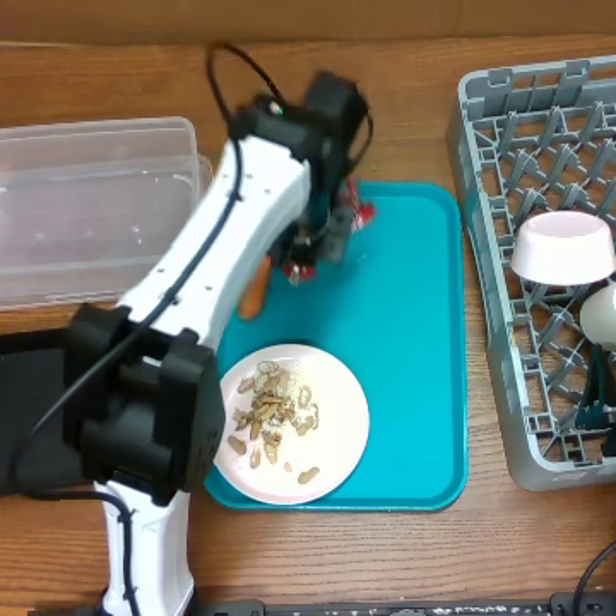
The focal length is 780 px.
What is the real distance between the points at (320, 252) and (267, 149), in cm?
19.9
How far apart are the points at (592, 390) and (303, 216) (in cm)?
31.7
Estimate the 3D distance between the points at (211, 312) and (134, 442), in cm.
10.0
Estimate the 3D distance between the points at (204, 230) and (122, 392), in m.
0.12
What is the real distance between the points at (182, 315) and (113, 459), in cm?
11.3
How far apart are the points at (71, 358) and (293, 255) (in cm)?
31.1
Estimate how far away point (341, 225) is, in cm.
77.2
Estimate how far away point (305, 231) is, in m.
0.72
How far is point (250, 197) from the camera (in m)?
0.55
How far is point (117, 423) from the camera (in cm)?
51.3
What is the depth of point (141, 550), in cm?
58.7
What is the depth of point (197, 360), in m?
0.47
